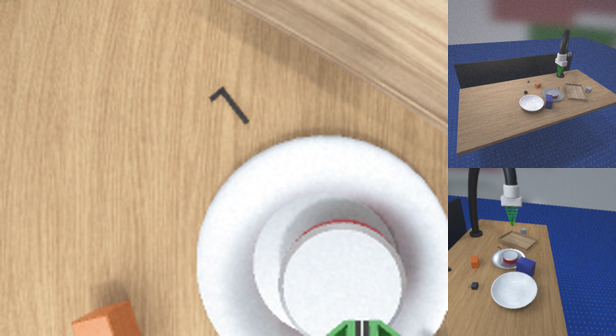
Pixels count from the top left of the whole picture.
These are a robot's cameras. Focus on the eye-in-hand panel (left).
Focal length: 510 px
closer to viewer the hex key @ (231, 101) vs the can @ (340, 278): The can.
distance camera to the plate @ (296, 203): 14 inches.
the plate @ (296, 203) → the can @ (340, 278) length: 3 inches.
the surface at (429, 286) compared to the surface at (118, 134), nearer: The surface at (429, 286).
